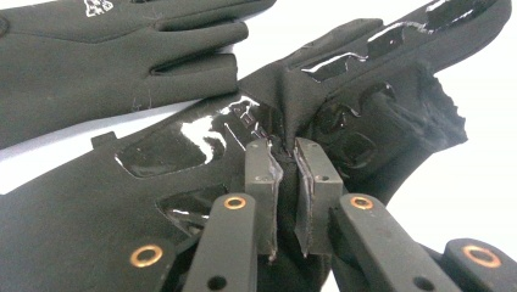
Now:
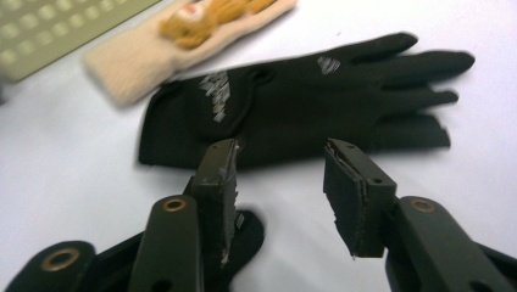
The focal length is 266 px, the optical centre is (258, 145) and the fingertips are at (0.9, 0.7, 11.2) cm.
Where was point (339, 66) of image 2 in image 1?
[113, 5]
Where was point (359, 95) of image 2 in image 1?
[127, 40]
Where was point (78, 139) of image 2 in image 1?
out of view
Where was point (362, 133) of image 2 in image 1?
[127, 89]
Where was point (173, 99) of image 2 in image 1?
out of view
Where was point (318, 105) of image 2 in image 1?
[74, 57]
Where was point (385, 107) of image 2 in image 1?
[158, 53]
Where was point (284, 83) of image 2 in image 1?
[26, 34]
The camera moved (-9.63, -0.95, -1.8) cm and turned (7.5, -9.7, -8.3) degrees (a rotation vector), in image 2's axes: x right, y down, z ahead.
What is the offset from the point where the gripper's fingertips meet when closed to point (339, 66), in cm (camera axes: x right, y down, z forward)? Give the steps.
In image 1: (113, 5)
Lens distortion: small
Corrected for the turn = (113, 5) rotated by (-7.5, 9.7, 8.3) degrees = (189, 40)
Disparity in x = 189 − 339 = -150 px
Pixels from centre = 189 − 258 = -69 px
Depth = (focal length × move right − pixels from centre × move ahead) / disparity = (266 × (-9.63) − (-69) × (-1.8)) / (-150) = (-2561.58 − 124.2) / (-150) = -2685.78 / (-150) = 17.9 cm
Right of the camera = (x − centre x) × depth / focal length = (339 − 258) × 17.9 / 266 = 5.5 cm
Down from the camera = (y − centre y) × depth / focal length = (66 − 145) × 17.9 / 266 = -5.3 cm
From the fingertips = (right, down, depth) − fingertips = (5.5, -5.3, 17.9) − (0.9, 0.7, 11.2) = (4.6, -6.0, 6.7) cm
Between the fingers? no
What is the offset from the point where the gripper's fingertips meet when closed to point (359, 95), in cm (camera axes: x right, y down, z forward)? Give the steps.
In image 1: (127, 40)
Lens distortion: small
Corrected for the turn = (127, 40) rotated by (-7.5, 9.7, 8.3) degrees = (195, 71)
Disparity in x = 195 − 359 = -164 px
Pixels from centre = 195 − 258 = -63 px
Depth = (focal length × move right − pixels from centre × move ahead) / disparity = (266 × (-9.63) − (-63) × (-1.8)) / (-164) = (-2561.58 − 113.4) / (-164) = -2674.98 / (-164) = 16.3 cm
Right of the camera = (x − centre x) × depth / focal length = (359 − 258) × 16.3 / 266 = 6.2 cm
Down from the camera = (y − centre y) × depth / focal length = (95 − 145) × 16.3 / 266 = -3.1 cm
From the fingertips = (right, down, depth) − fingertips = (6.2, -3.1, 16.3) − (0.9, 0.7, 11.2) = (5.3, -3.8, 5.1) cm
Between the fingers? no
